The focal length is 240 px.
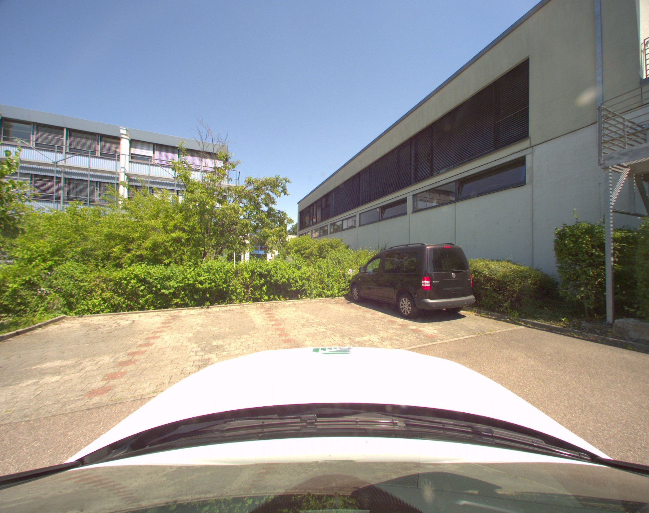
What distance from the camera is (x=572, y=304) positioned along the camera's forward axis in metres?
5.72

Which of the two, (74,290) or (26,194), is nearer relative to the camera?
(26,194)

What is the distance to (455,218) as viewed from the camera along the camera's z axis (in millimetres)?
10418

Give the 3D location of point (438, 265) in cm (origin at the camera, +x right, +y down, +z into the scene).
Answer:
(310, 31, 686)

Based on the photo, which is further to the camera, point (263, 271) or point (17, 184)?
point (263, 271)

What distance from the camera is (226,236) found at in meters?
10.8

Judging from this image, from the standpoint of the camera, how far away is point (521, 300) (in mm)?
5928

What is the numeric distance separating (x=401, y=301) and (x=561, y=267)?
347cm

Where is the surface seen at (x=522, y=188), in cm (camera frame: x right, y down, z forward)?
(640, -217, 805)

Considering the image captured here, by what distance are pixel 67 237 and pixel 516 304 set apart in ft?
43.6

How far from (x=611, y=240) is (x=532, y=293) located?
69.4 inches

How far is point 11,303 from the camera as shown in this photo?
6.22 meters

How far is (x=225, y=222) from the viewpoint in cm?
1036

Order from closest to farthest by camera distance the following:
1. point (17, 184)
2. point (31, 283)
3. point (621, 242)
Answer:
point (17, 184)
point (621, 242)
point (31, 283)

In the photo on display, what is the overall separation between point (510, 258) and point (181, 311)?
10.7 meters

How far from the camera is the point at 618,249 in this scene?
5.09 m

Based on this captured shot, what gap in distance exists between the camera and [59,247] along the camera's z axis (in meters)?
7.49

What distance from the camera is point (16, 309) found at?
20.8 feet

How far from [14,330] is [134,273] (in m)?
2.45

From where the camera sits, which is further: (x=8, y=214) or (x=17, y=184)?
(x=8, y=214)

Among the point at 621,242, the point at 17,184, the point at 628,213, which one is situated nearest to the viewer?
the point at 17,184

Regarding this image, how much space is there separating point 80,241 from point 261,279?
5997 mm

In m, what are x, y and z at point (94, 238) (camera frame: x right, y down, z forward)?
(-7.65, -0.55, 7.93)
